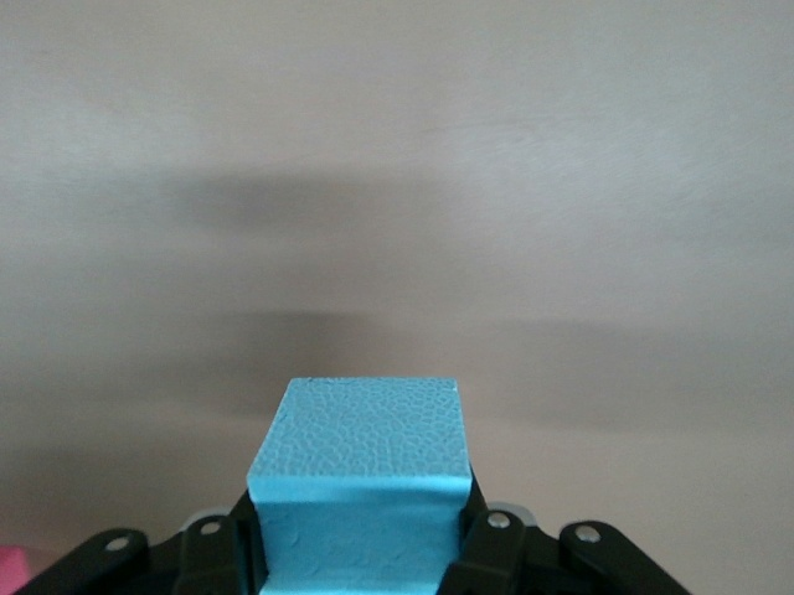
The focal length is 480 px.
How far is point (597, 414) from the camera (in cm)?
30.2
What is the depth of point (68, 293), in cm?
29.8
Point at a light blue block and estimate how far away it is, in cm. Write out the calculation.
Position in the image: (360, 476)
Endpoints: (248, 486), (470, 486)
Apparent span = 470 - 248 = 222 px
Actual span ≈ 5.6 cm
Depth = focal length × actual span / apparent span = 480 × 5.6 / 222 = 12.1 cm
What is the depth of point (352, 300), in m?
0.291
